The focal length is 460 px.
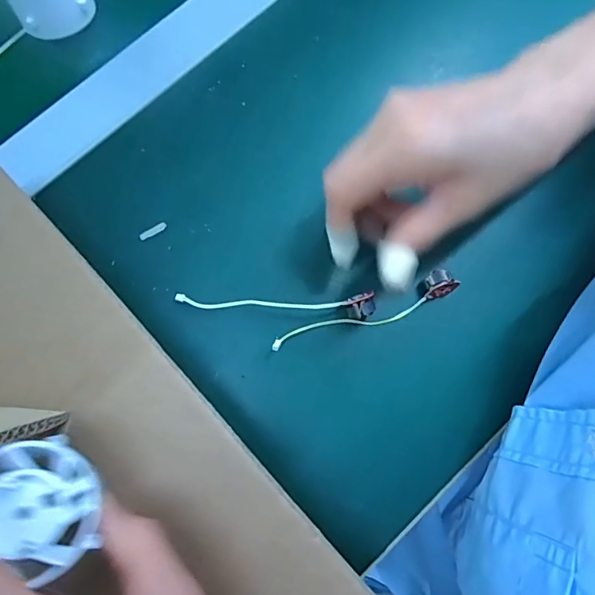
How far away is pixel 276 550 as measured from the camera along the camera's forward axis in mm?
197

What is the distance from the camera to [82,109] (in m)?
0.292

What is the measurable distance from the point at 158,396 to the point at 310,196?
0.161 metres

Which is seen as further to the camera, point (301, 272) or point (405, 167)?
point (301, 272)

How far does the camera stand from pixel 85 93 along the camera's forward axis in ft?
0.977

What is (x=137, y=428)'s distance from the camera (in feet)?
0.678

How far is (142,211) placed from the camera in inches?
11.12

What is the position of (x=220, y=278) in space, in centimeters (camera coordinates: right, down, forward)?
(-4.7, -1.1, 27.6)

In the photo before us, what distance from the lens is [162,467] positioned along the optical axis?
0.201 meters

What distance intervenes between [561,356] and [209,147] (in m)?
0.233

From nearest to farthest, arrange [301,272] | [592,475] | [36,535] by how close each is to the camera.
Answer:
1. [36,535]
2. [592,475]
3. [301,272]

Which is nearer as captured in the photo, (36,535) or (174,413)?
(36,535)

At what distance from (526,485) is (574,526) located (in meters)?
0.034

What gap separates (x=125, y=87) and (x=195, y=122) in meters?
0.050

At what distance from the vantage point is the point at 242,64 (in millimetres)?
303

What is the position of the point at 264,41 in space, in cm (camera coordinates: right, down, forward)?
(-2.2, -17.0, 30.9)

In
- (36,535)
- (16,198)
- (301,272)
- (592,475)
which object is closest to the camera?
(36,535)

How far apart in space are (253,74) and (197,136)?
5.6 centimetres

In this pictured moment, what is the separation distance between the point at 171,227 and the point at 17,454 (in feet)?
0.517

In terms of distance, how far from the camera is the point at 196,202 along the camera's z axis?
289 millimetres

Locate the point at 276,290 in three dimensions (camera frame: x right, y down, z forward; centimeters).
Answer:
(-1.2, -0.4, 27.4)

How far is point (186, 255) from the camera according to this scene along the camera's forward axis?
11.05 inches

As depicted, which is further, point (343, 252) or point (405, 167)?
point (343, 252)
